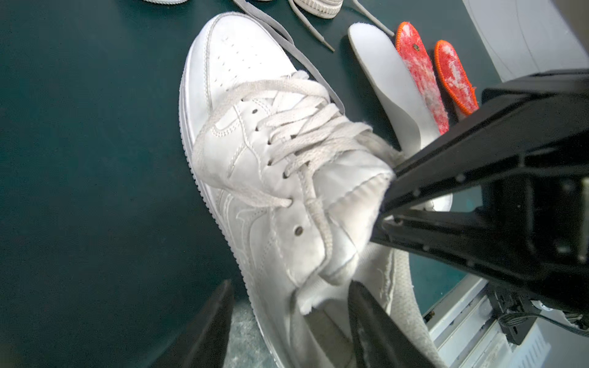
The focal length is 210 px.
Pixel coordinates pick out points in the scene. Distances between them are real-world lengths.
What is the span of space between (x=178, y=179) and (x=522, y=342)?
433 millimetres

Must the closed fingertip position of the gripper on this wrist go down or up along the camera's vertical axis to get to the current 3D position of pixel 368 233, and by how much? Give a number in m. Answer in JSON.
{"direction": "up", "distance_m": 0.029}

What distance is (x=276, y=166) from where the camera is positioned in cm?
10.7

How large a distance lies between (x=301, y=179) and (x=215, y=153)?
0.194 feet

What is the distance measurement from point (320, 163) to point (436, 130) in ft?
0.789

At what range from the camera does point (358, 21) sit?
0.299 m

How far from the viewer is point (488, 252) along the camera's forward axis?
8.0 cm

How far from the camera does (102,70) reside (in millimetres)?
157

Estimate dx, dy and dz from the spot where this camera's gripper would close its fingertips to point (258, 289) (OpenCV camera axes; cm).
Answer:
(-1.8, 0.1, 0.9)

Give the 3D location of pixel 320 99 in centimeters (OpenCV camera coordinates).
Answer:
(1.7, -4.7, 12.9)

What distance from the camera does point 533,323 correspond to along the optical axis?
0.852ft

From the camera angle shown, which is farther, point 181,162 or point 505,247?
point 181,162

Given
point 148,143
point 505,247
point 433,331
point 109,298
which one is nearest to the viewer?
point 505,247

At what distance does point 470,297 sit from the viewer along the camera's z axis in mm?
252

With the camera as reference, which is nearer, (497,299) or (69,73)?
(69,73)

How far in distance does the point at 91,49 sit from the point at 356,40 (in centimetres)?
26.9

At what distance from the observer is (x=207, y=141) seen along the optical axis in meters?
0.128

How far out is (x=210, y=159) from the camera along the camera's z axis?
12.6cm

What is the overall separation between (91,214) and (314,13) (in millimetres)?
295

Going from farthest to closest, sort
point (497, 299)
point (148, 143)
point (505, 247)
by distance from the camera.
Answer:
point (497, 299) → point (148, 143) → point (505, 247)

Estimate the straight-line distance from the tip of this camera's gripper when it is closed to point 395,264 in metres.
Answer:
0.053

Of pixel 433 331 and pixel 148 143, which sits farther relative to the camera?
pixel 433 331

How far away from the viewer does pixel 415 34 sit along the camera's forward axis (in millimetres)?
339

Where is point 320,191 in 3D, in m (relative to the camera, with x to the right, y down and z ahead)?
(0.013, 0.005, 0.094)

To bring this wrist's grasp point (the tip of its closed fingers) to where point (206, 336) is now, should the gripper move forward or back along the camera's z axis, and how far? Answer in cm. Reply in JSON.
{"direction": "back", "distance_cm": 3.2}

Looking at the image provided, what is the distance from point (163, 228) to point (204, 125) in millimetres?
79

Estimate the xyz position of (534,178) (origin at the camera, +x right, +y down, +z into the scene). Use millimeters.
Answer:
(89, -1, 75)
